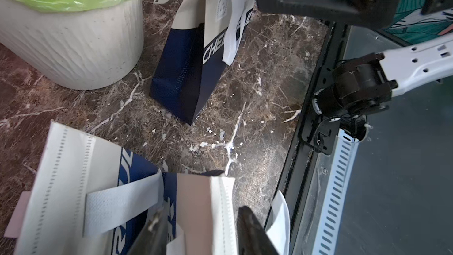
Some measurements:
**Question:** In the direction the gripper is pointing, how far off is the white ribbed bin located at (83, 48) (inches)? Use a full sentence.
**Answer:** In the pointing direction, the distance still to close between the jaws and the white ribbed bin located at (83, 48) is 8.9 inches.

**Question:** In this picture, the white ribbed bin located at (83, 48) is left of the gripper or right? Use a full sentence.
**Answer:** From the hand's current position, the white ribbed bin located at (83, 48) is to the left.

